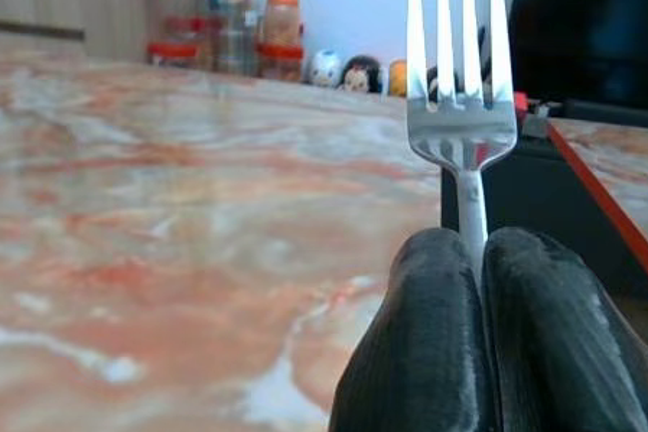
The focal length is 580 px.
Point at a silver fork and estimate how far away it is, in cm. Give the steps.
Pixel: (462, 135)
Edges: (409, 129), (514, 119)
Apparent span = √((514 − 409)² + (129 − 119)²) = 105 px
True span ≈ 2.3 cm
Depth = focal length × true span / apparent span = 580 × 2.3 / 105 = 12.7 cm
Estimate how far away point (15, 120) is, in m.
0.544
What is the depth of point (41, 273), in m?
0.288
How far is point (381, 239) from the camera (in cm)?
37.9
